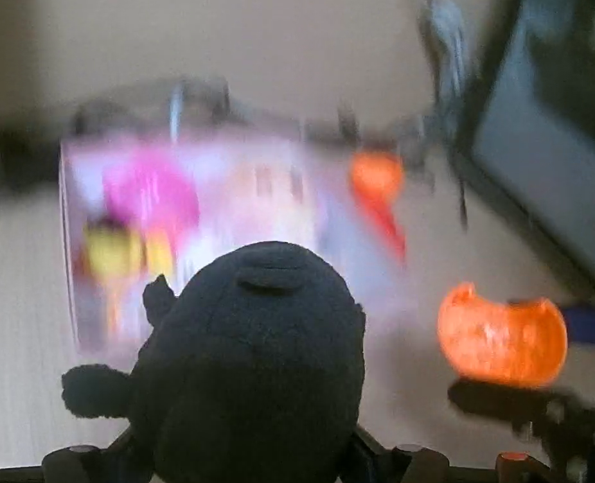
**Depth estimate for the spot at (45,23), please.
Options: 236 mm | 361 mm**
361 mm

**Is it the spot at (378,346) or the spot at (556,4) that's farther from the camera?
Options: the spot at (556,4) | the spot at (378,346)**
the spot at (556,4)

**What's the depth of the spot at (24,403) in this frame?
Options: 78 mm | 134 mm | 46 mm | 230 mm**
230 mm

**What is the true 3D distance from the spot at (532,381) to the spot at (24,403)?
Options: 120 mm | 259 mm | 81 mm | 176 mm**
259 mm

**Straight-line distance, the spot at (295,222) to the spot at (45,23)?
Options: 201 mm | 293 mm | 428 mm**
293 mm

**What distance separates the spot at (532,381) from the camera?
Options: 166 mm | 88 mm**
166 mm

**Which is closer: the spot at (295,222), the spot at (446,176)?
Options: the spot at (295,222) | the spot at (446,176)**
the spot at (295,222)

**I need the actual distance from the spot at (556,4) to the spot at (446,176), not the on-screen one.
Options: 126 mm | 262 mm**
262 mm

